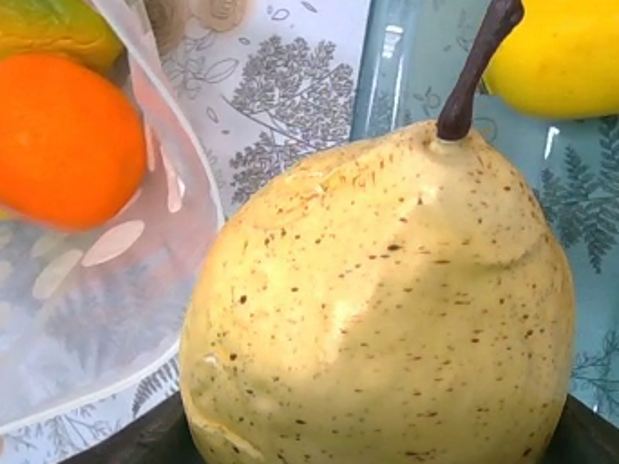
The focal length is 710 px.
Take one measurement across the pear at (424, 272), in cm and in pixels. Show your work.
True span ≈ 6.2 cm
Edges: (188, 316), (560, 247)
Span in pixels = √((560 − 188)² + (316 − 247)²) = 378 px
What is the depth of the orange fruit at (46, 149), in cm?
30.0
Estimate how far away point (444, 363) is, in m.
0.103
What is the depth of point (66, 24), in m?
0.302
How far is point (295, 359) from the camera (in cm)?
10.3
